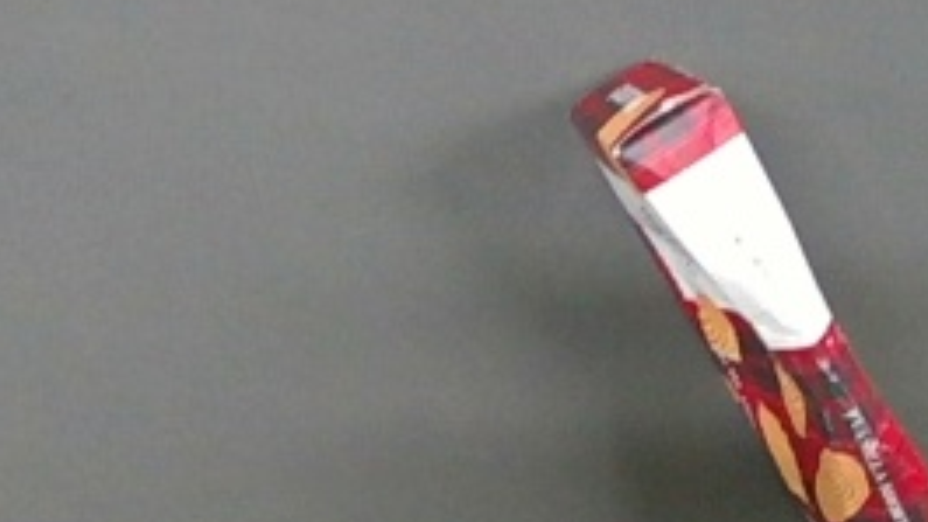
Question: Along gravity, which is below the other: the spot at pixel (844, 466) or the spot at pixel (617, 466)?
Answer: spot at pixel (617, 466)

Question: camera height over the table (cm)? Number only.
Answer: 56.1

